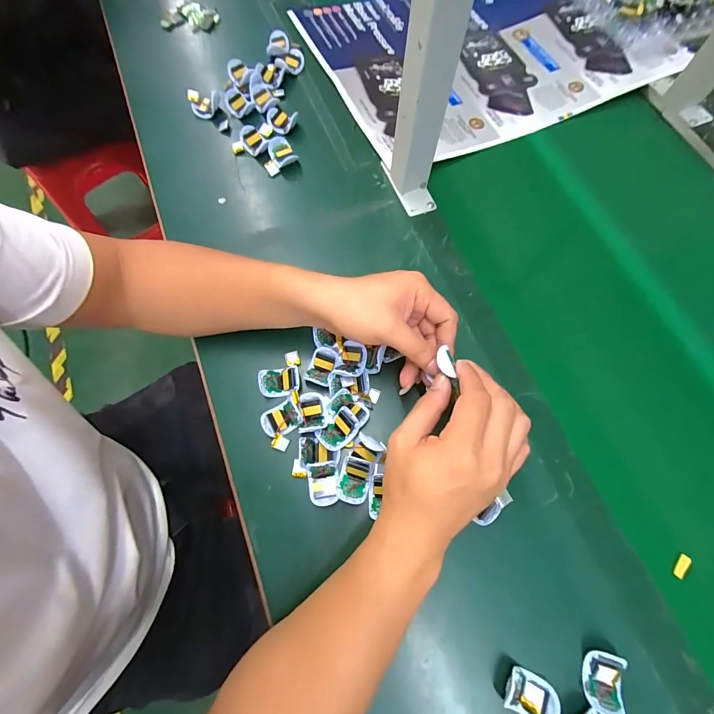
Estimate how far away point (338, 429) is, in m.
0.355
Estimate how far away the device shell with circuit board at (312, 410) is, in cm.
37.3
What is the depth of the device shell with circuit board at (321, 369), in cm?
39.1
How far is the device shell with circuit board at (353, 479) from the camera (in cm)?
35.2
